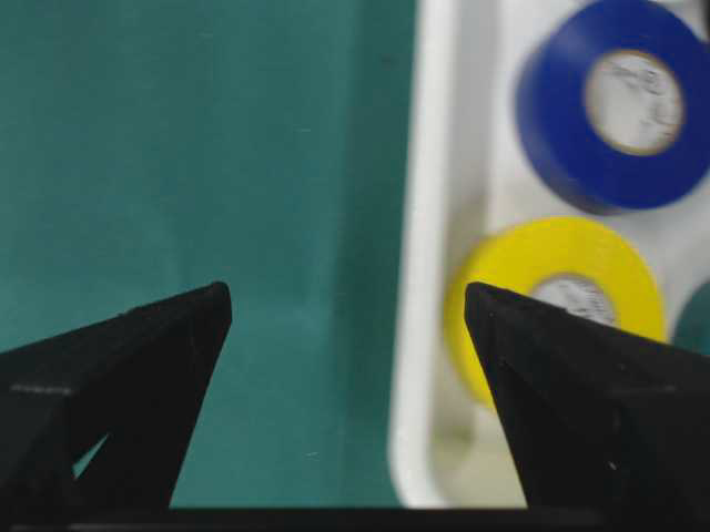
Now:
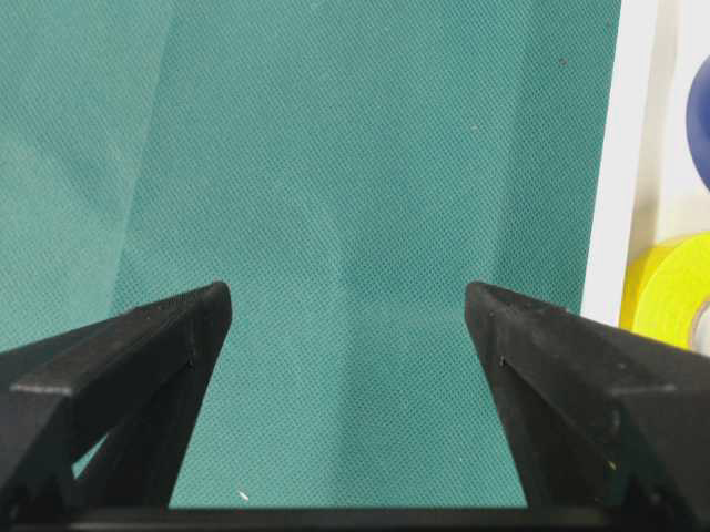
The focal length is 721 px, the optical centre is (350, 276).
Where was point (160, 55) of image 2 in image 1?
out of view
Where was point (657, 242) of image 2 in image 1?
[488, 232]
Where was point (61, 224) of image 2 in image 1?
out of view
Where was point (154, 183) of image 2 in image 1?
out of view
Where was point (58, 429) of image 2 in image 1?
on the gripper
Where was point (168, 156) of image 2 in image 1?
out of view
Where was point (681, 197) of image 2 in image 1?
[511, 187]
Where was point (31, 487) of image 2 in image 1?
on the gripper
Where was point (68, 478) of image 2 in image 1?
on the gripper
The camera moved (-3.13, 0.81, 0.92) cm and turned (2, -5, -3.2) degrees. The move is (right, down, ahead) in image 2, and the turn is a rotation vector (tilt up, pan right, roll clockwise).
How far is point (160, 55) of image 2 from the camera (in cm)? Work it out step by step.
Match in image 1: out of view, so can't triangulate
Depth by eye ≈ 22.4 cm
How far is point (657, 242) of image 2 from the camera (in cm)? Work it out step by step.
Match in image 1: (488, 232)
Lens distortion: small
With the camera's turn undone = (488, 232) rotated by (-2, 5, 3.2) degrees = (556, 266)
Parallax in x = 556 − 657 = -101 px
Pixels from centre = 556 − 350 = 206 px
Depth = (focal length × move right − pixels from centre × move ahead) / parallax = (721 × (-3.13) − 206 × 0.92) / (-101) = (-2256.73 − 189.52) / (-101) = -2446.25 / (-101) = 24.2 cm
